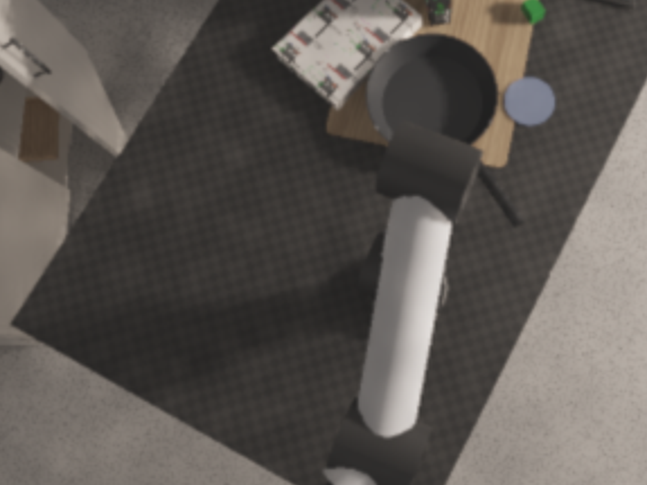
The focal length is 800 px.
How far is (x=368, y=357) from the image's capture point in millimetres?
1071

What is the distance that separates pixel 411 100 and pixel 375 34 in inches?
5.43

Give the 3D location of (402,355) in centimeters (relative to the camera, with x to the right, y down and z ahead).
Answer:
(10.4, 14.6, 104.2)

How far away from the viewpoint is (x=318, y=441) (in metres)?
1.377

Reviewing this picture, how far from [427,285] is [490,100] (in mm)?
530

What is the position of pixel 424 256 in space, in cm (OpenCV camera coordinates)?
(13.1, 1.8, 102.7)

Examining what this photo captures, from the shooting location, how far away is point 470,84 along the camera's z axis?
146.2 cm

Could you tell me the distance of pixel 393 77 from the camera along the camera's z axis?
1.484 m

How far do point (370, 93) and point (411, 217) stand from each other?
48.9cm

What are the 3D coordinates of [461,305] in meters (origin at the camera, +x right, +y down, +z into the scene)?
(0.241, 0.111, 1.389)

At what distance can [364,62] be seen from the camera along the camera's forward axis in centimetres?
146.7

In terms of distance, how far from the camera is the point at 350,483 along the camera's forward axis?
105.9 centimetres

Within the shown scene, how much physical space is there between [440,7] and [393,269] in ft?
2.023

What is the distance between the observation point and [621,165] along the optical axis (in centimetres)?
216.0

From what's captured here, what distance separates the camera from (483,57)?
1.426m

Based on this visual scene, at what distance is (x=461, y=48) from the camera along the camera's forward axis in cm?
145.0
